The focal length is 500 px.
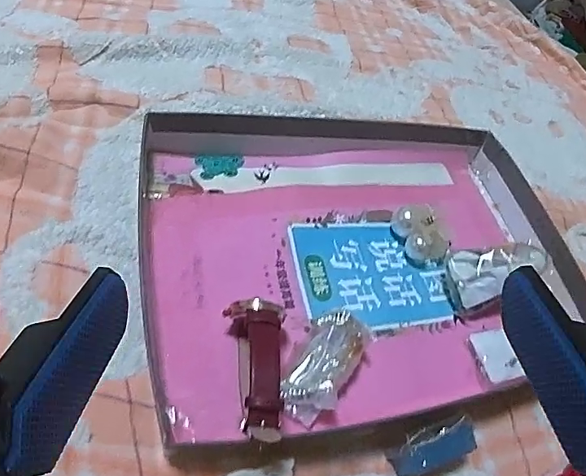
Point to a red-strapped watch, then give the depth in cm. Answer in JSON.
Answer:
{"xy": [264, 357], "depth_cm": 23.5}

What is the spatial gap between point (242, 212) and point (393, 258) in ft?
0.361

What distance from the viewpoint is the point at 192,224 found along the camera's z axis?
0.329 m

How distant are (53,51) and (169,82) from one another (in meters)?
0.115

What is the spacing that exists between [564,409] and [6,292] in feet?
0.927

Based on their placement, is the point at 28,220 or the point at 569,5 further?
the point at 569,5

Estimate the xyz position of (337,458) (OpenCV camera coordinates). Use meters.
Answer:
(0.023, 0.125, 0.262)

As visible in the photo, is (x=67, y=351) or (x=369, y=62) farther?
(x=369, y=62)

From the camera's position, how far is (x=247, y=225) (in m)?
0.337

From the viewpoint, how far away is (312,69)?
0.484 m

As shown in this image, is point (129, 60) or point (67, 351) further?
point (129, 60)

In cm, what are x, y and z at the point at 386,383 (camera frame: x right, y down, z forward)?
(5.5, 8.9, 29.1)

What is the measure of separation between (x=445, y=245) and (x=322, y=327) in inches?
4.73

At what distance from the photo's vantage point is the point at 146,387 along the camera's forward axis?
0.258 m

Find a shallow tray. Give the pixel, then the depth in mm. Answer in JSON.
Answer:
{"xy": [524, 194], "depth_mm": 392}

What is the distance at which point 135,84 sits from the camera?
39.8cm

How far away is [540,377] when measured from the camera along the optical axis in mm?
92

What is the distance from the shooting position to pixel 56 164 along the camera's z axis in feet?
1.052

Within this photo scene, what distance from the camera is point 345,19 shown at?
582 millimetres

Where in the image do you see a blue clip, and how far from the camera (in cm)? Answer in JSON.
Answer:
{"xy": [430, 447], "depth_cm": 24.9}

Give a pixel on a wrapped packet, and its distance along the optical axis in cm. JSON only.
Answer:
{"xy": [325, 361], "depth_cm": 27.0}
